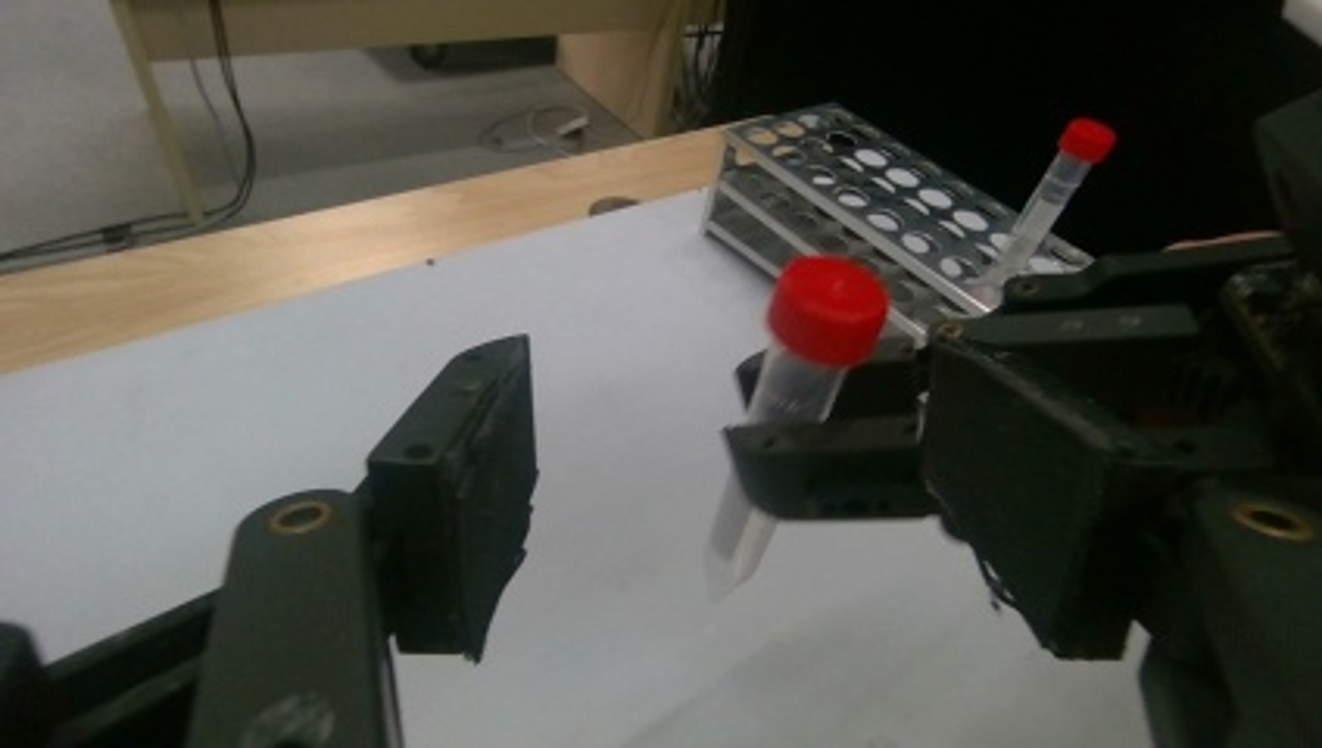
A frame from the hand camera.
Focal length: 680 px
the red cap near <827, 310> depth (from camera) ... 12 centimetres
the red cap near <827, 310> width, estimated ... 2 centimetres
